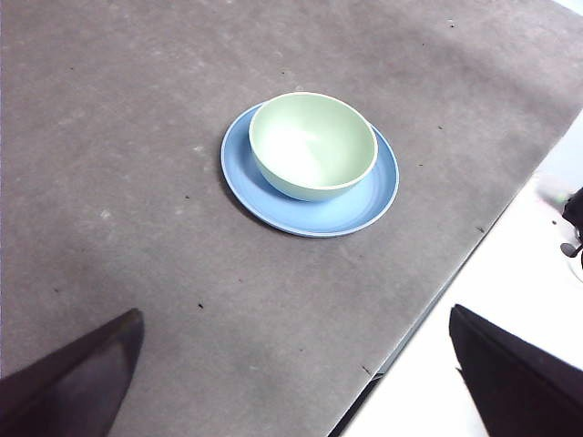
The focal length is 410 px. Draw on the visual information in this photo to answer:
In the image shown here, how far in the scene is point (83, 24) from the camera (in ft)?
1.846

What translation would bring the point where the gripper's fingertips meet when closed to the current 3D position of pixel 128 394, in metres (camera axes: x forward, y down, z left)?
(0.205, 0.109, 0.135)

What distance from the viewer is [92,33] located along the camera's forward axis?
0.555m

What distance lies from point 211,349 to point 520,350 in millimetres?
303

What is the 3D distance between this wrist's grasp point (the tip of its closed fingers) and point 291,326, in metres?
0.264

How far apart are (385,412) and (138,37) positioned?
54.7 cm

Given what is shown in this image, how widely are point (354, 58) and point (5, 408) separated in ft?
2.044

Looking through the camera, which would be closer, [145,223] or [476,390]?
[476,390]

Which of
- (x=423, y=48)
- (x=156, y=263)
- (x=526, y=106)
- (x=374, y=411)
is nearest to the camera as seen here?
(x=374, y=411)

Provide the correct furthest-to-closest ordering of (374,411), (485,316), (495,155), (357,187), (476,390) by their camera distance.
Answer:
1. (495,155)
2. (357,187)
3. (485,316)
4. (374,411)
5. (476,390)

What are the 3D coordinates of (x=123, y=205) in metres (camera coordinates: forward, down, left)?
(0.419, -0.014, 0.177)

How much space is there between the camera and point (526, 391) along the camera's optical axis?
3.39 inches

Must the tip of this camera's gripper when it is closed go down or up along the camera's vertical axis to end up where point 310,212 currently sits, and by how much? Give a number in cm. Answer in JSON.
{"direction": "up", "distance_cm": 3.7}

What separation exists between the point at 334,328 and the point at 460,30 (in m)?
0.583

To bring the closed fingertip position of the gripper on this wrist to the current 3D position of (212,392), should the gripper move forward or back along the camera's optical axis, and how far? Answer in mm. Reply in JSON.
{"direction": "forward", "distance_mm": 215}

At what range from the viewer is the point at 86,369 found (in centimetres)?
9.4

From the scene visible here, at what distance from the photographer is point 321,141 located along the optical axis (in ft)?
1.598

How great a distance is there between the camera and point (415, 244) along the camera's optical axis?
45.0cm

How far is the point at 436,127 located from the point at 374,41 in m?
0.191

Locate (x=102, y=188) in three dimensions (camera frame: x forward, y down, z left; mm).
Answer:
(426, -31, 201)

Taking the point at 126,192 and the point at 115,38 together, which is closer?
the point at 126,192

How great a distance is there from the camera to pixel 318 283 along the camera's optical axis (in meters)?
0.406

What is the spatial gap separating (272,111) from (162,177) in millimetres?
139

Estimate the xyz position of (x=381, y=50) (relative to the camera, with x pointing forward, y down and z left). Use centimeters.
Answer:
(63.8, -25.9, -12.7)

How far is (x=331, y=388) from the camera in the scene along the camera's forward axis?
0.355 m

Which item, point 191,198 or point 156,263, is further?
point 191,198

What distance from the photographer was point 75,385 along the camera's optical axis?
0.091 meters
